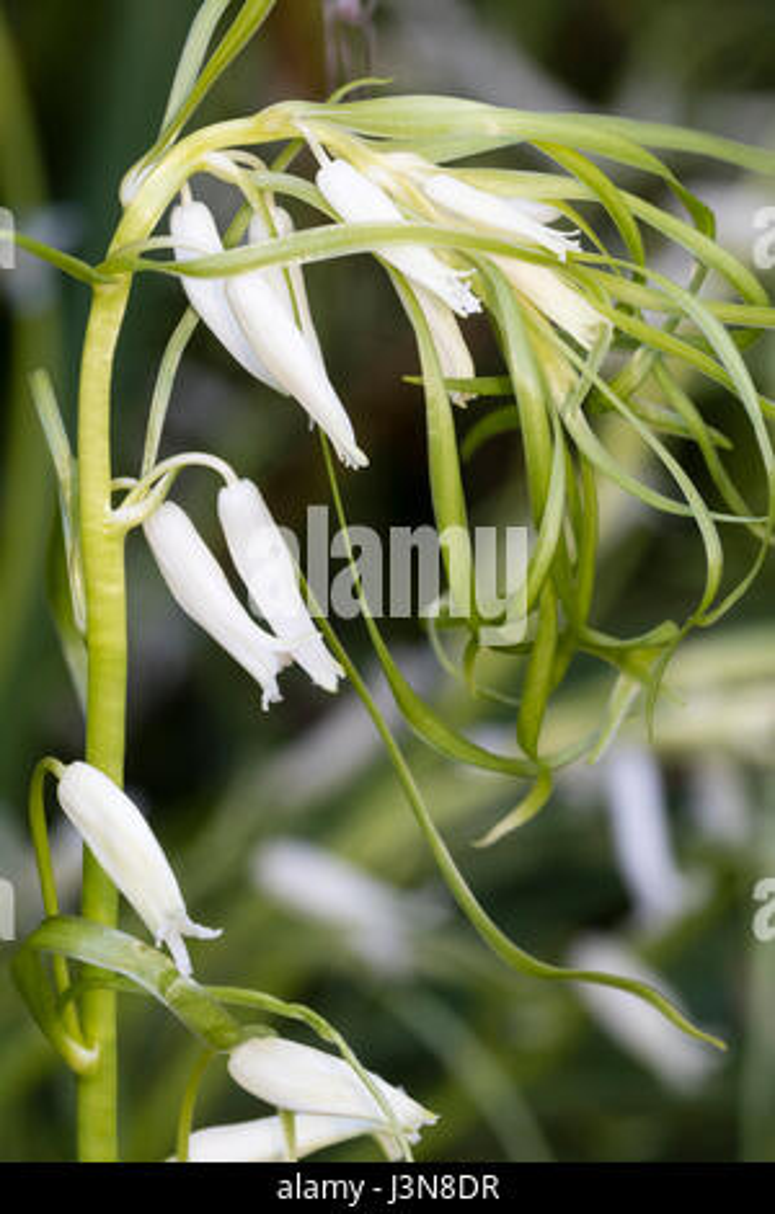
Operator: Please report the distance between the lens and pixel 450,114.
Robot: 16.6 centimeters
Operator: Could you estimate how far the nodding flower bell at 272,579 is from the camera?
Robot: 17.3 centimeters
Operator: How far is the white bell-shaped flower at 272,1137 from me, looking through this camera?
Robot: 18.4 centimeters
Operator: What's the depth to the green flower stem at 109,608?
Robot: 16.6 centimeters
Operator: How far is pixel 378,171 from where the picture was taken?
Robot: 16.9 centimeters
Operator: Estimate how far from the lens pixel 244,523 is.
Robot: 17.4 centimeters
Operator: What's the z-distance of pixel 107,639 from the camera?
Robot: 16.6 centimeters
